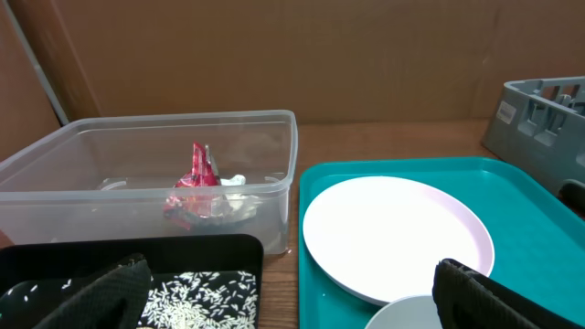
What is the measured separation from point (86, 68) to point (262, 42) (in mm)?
381

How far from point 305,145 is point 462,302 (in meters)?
0.46

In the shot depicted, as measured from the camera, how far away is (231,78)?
1.929 feet

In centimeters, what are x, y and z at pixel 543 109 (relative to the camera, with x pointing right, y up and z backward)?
(33.1, 7.5, -38.8)

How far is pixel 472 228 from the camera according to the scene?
309 mm

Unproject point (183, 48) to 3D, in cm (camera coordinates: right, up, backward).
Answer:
(-21.1, 22.4, -56.6)

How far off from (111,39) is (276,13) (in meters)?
0.33

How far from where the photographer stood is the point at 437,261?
289 mm

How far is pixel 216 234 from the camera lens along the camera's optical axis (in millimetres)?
276

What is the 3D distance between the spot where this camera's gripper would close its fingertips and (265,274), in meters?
0.21

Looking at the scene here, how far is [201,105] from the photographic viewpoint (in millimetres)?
627

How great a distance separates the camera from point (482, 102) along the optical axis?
0.58 m

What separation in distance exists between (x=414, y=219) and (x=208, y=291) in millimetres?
235

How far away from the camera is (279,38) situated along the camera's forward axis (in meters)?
0.54

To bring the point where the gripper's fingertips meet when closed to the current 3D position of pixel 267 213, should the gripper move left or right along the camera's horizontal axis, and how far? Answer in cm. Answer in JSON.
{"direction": "left", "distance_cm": 2.3}

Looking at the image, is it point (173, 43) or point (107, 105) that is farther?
point (107, 105)

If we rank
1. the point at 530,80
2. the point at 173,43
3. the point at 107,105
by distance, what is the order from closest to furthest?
the point at 530,80 → the point at 173,43 → the point at 107,105

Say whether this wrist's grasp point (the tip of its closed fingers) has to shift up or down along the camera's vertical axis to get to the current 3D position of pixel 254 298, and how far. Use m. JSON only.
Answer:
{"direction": "down", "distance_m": 0.087}

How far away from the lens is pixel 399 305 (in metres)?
0.21

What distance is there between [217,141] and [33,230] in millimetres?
225

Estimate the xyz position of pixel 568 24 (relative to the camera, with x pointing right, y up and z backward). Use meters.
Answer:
(0.469, 0.242, -0.503)

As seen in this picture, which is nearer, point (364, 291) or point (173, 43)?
point (364, 291)

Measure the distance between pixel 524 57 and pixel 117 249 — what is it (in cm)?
69.6

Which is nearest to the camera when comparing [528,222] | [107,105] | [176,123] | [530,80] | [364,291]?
[364,291]

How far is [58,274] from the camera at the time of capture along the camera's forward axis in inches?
11.58

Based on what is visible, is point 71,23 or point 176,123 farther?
point 71,23

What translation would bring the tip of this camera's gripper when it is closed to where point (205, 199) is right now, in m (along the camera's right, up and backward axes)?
(-0.077, 0.003, -0.169)
